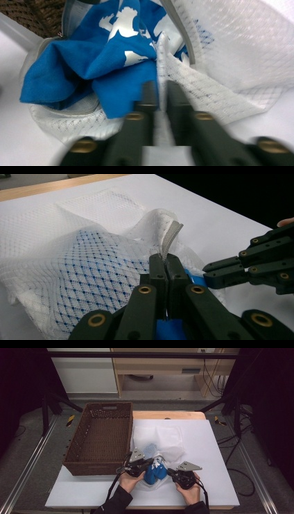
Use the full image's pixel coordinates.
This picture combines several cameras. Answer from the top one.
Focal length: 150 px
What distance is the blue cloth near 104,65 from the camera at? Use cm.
9

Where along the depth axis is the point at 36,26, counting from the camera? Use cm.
21

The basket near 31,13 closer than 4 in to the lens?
No.

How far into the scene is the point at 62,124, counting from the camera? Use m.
0.11

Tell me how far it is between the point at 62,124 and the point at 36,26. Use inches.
7

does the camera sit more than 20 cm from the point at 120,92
No.

